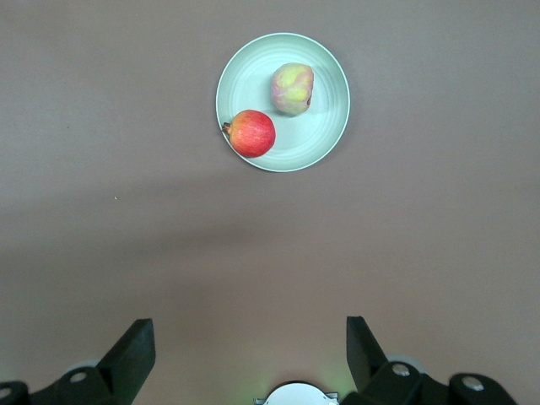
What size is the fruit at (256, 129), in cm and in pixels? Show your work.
Real span: about 7.4 cm
Edges: (231, 145), (271, 121)
Apparent span = sqrt((271 - 231)^2 + (145 - 121)^2) = 47 px
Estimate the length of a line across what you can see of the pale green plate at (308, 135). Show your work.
Real span: about 22.4 cm
Edges: (245, 45), (322, 158)
Apparent span = sqrt((322 - 245)^2 + (158 - 45)^2) = 137 px
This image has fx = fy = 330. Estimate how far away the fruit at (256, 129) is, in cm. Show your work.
Depth = focal length * real span / apparent span = 330 * 7.4 / 47 = 52.0 cm
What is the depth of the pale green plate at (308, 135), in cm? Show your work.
Depth = focal length * real span / apparent span = 330 * 22.4 / 137 = 54.0 cm
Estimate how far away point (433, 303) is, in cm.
65.6
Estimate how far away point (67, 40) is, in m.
0.548
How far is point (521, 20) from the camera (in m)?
0.533
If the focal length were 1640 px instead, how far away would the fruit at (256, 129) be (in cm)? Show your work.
Depth = focal length * real span / apparent span = 1640 * 7.4 / 47 = 258.2 cm
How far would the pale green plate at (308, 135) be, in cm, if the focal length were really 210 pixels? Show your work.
Depth = focal length * real span / apparent span = 210 * 22.4 / 137 = 34.3 cm
